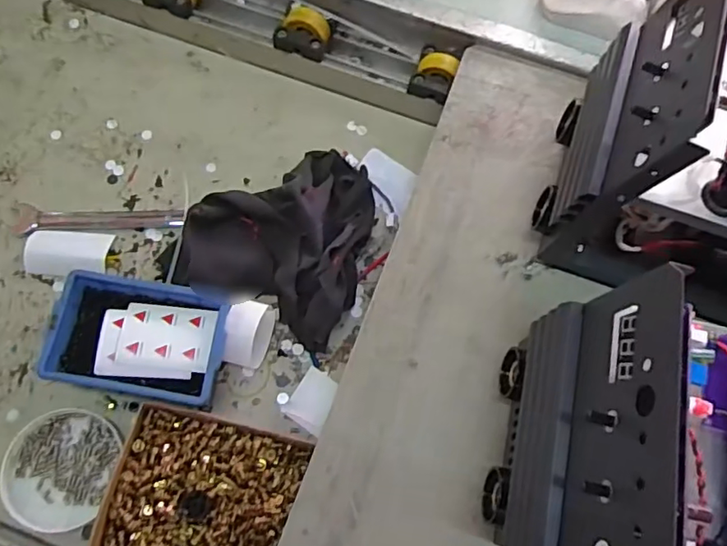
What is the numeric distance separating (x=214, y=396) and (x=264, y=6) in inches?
15.94

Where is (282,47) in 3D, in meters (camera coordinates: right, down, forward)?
(-0.084, -0.231, 0.579)

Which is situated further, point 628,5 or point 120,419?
point 628,5

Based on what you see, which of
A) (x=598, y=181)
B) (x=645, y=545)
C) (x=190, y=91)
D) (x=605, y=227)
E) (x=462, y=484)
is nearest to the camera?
(x=645, y=545)

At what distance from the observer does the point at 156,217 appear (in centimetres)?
55.4

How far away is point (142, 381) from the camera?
1.535 ft

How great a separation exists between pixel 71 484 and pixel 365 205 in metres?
0.366

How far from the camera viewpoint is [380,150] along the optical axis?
0.593 meters

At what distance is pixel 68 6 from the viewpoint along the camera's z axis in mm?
617

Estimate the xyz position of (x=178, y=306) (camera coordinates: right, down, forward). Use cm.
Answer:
(-16.6, 3.1, 49.4)

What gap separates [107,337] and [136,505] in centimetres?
14.0

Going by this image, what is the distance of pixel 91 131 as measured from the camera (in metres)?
0.579

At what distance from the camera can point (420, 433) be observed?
1.419ft

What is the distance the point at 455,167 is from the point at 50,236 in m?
0.387

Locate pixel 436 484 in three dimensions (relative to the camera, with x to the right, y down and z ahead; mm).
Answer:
(55, 160, 422)

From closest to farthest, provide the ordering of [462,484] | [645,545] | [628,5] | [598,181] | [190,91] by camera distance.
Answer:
1. [645,545]
2. [598,181]
3. [462,484]
4. [628,5]
5. [190,91]

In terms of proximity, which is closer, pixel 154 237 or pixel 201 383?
pixel 201 383

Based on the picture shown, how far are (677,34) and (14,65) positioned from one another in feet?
2.045

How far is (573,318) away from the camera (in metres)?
0.346

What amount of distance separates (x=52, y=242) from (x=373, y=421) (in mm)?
349

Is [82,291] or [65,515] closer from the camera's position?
[65,515]

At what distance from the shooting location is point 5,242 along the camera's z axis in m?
0.531

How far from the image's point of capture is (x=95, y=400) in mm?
491
